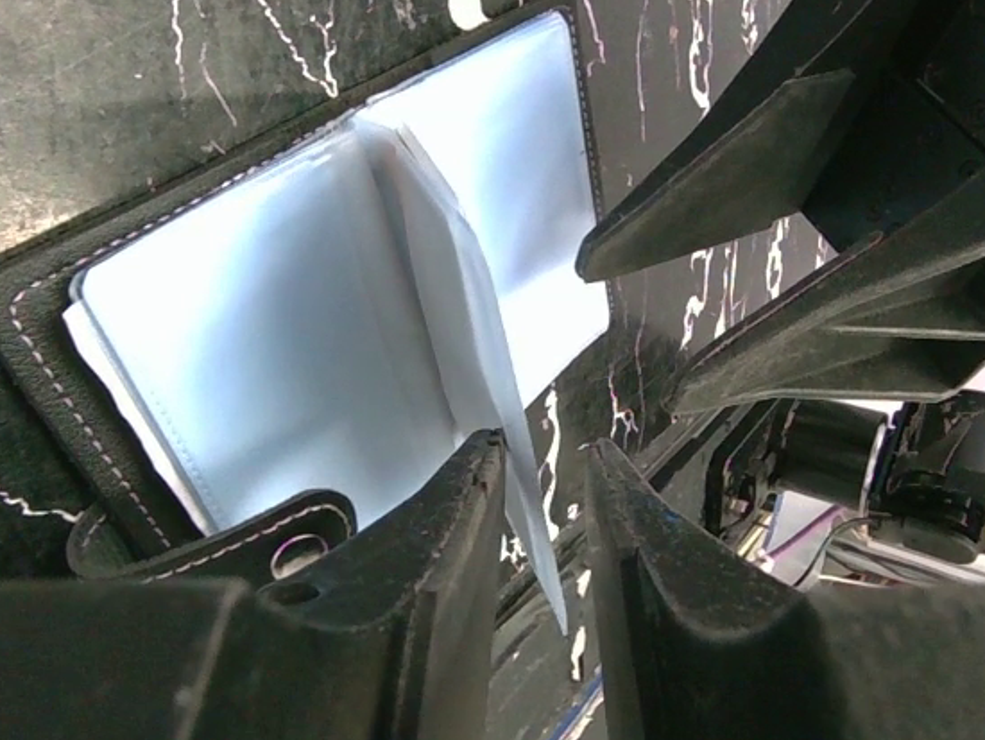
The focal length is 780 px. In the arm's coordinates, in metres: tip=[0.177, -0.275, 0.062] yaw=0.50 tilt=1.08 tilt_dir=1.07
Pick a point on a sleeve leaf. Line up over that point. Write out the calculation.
Sleeve leaf: pixel (462, 314)
Going straight down, the gripper lands at: (356, 393)
Gap right in the picture ≈ 0.017 m
Gap up in the picture ≈ 0.017 m
Picture right, in the arm's axes = (cos(yaw), sin(yaw)) = (cos(0.50), sin(0.50)) = (0.878, 0.479)
Picture up, in the arm's axes = (-sin(yaw), cos(yaw)) = (-0.479, 0.878)
Move = gap right × picture right + gap up × picture up = 0.017 × (0.878, 0.479) + 0.017 × (-0.479, 0.878) = (0.007, 0.023) m
Target = tip + move = (0.177, -0.275) + (0.007, 0.023) = (0.184, -0.252) m
Length of the move = √(0.007² + 0.023²) = 0.024 m
Lined up already (within 0.02 m)? 0.024 ≥ 0.02, so no
